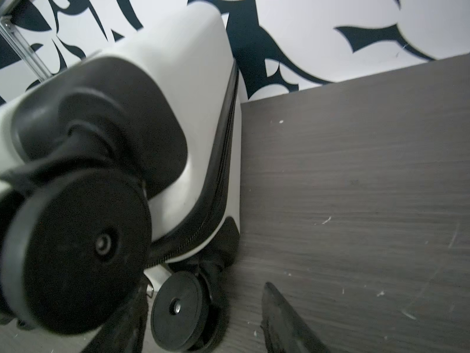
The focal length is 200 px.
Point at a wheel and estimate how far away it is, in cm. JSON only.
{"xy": [73, 256], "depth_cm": 6.9}
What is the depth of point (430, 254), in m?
0.17
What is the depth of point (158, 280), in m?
0.20
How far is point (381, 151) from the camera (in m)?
0.25
